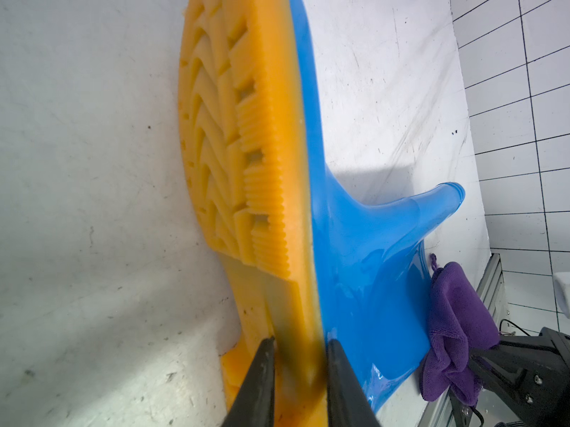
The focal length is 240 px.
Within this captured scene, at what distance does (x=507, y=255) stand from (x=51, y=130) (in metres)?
0.777

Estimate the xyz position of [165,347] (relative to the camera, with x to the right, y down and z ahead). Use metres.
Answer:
(-0.057, 0.060, 0.117)

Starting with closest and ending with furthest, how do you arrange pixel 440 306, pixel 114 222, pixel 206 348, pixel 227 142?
1. pixel 227 142
2. pixel 114 222
3. pixel 206 348
4. pixel 440 306

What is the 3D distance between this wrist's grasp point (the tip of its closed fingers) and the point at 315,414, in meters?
0.021

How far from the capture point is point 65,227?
97 millimetres

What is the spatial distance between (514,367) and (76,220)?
34.7cm

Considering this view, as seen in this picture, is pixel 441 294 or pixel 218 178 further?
pixel 441 294

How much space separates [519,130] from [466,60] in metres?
0.180

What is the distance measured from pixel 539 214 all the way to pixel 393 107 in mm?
481

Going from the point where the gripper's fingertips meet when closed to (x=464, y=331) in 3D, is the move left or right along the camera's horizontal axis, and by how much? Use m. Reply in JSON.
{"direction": "right", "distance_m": 0.182}

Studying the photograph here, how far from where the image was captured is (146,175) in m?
0.116

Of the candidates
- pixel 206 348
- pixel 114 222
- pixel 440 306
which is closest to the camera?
pixel 114 222

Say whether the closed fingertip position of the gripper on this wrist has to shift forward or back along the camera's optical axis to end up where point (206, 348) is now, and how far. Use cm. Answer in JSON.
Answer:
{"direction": "forward", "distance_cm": 3.3}

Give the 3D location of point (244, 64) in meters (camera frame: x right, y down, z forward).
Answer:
(-0.011, -0.038, 0.065)

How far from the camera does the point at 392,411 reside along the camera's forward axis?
23.7 cm

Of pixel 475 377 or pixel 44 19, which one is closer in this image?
pixel 44 19

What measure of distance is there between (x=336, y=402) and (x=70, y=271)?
0.108m

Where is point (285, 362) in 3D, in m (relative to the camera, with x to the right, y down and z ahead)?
(0.000, 0.051, 0.088)

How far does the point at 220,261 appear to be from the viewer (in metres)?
0.136

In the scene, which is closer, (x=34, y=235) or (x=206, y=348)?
(x=34, y=235)

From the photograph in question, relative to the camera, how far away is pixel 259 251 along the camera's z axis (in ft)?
0.250

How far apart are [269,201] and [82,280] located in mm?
88

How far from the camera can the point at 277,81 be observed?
63mm

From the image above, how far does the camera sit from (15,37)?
9.2cm

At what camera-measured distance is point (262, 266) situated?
7.7 centimetres

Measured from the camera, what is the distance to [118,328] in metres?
0.106

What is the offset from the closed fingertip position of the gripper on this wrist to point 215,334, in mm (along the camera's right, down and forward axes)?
(-41, 11, 37)
